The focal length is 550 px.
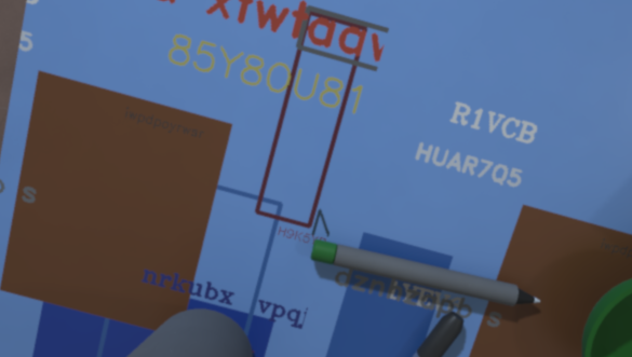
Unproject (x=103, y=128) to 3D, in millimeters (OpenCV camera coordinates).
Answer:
(-123, -29, 323)

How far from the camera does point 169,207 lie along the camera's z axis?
0.33 meters

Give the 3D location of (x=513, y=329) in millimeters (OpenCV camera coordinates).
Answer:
(122, 93, 339)

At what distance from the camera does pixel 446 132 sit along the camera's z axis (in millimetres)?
314

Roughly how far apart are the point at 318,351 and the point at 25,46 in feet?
0.81

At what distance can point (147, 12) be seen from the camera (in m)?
0.31

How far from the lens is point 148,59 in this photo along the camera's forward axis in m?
0.31

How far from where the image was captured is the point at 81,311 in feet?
1.14

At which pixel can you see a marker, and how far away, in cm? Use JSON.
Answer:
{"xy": [419, 273], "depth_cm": 32.0}

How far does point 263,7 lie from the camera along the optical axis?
303 mm

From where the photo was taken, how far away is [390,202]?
324 mm

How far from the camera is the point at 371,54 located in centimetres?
30.6

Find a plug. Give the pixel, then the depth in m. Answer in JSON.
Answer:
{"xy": [433, 347], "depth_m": 0.330}
